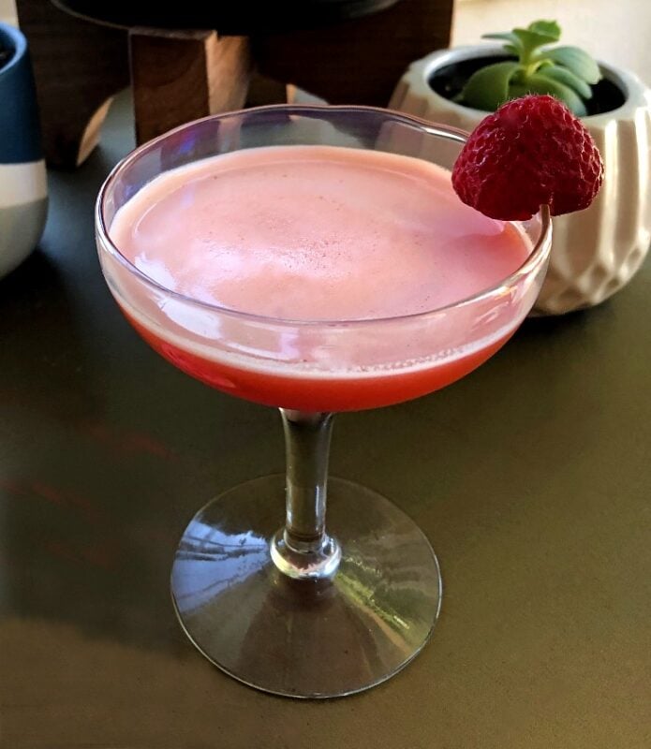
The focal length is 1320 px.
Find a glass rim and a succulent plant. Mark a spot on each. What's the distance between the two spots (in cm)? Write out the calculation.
Glass rim: at (289, 321), depth ≈ 24.5 cm
Succulent plant: at (533, 71), depth ≈ 36.1 cm
Offset in the image plane ≈ 9.7 cm
Depth offset = 36.1 - 24.5 = 11.6 cm
Straight-line distance = √(offset in the image plane² + depth offset²) = √(9.7² + 11.6²) = 15.1 cm
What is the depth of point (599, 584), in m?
0.316
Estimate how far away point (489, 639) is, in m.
0.304
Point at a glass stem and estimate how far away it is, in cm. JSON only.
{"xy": [305, 498], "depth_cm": 32.5}
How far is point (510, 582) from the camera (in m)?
0.317
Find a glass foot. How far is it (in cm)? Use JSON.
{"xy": [306, 610], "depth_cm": 32.5}
